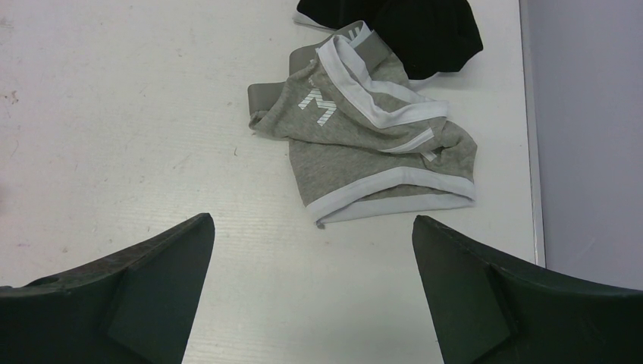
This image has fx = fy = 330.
Input: How far ahead of the fingertips, along the approach axis, is the black garment at (427, 28) in millimeters? Answer in a sentence.
Output: It's 249 mm.
Input: Left or right: which way must the jaws travel to line up with the black garment at (427, 28)? Answer in a sentence.
Output: The answer is right.
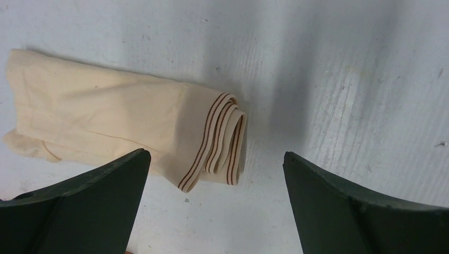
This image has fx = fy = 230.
Input: How far ahead of the fingertips, along the approach axis, is the cream fabric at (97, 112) in millimeters? Answer in a sentence.
Output: It's 63 mm.
Input: Left or right: which way must the jaws travel to line up with the cream fabric? Answer in a sentence.
Output: The answer is left.
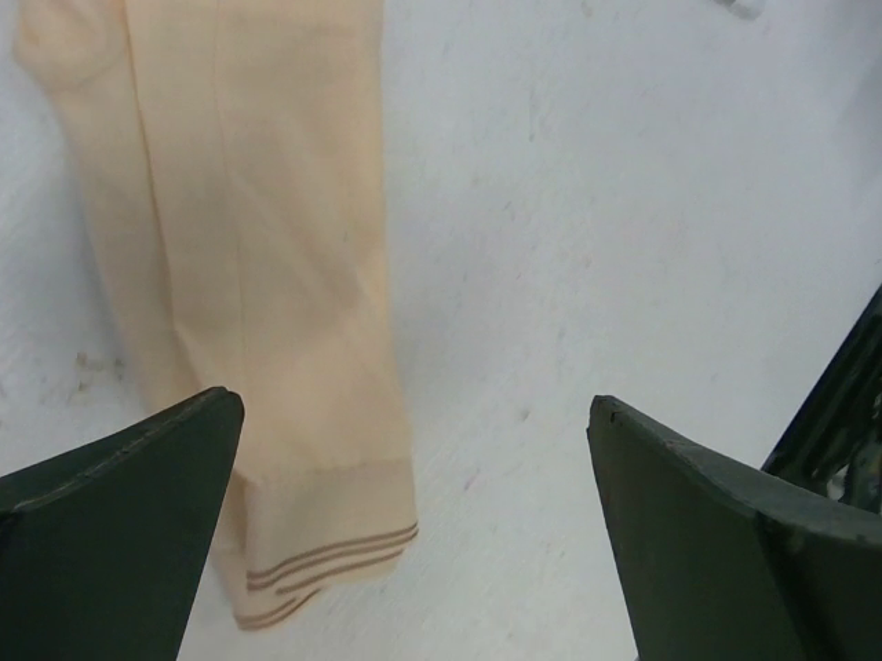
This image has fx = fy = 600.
Input: How far ahead of the fingertips, along the approach axis, is the cream fabric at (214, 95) in millimeters? Answer in a sentence.
Output: It's 110 mm.
Input: Left or right: which way must the jaws travel to line up with the cream fabric? Answer in a sentence.
Output: The answer is left.
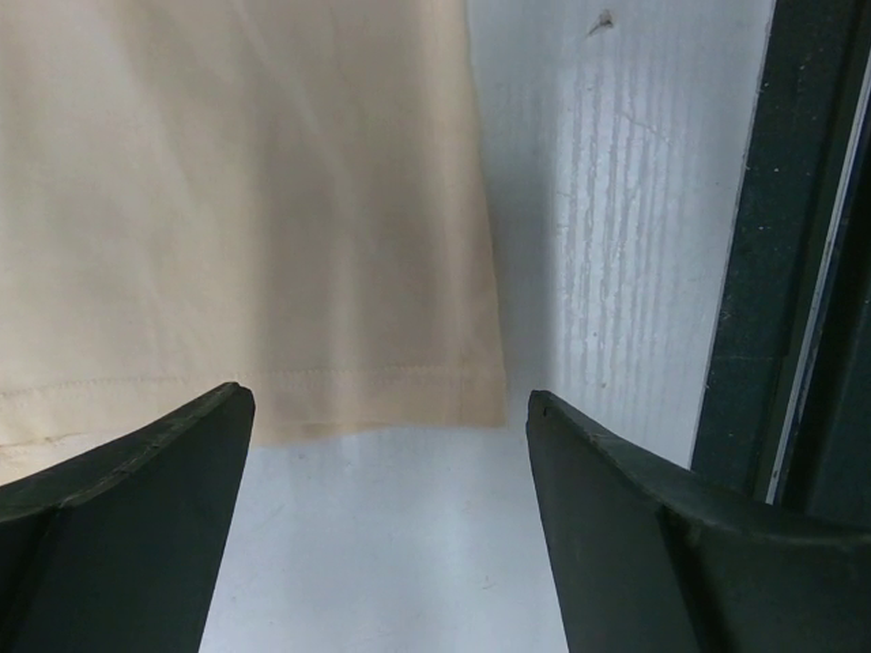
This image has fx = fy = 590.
Input: How far ahead of the fingertips, along the approach axis, is the pale cream cotton underwear in millimeters? Answer in a sentence.
Output: It's 46 mm.
Input: Left or right: which way must the jaws travel to line up with the pale cream cotton underwear? Answer in a sentence.
Output: The answer is left.
